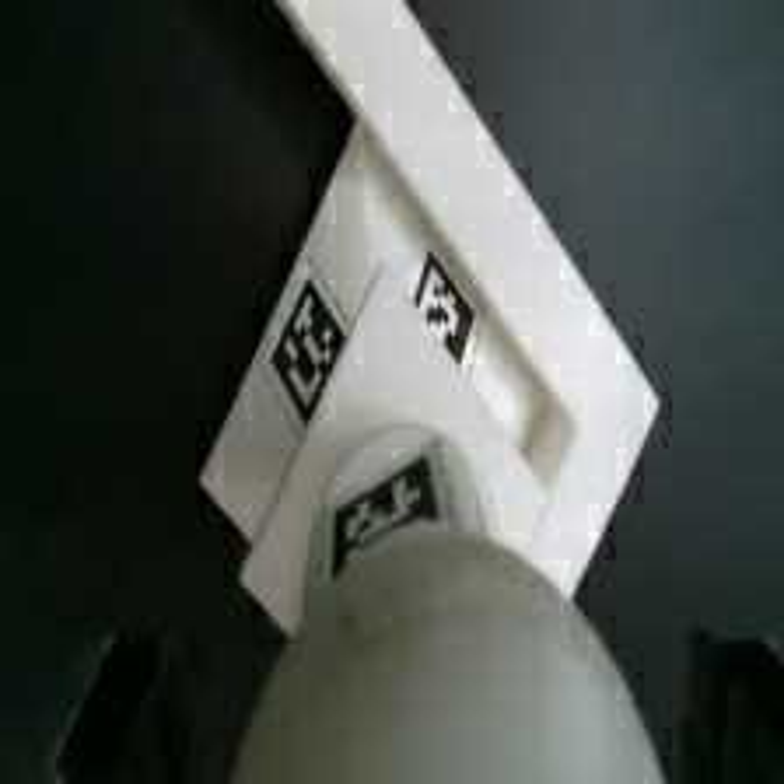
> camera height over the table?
7.6 inches
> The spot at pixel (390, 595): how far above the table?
5.2 inches
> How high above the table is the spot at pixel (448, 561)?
5.1 inches
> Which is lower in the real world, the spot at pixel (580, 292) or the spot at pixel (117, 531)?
the spot at pixel (117, 531)
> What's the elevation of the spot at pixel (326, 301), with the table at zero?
0.7 inches
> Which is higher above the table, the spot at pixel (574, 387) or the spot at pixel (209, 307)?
the spot at pixel (574, 387)
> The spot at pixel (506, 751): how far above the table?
5.7 inches
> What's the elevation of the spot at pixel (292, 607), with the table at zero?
2.5 inches
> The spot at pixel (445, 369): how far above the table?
2.5 inches
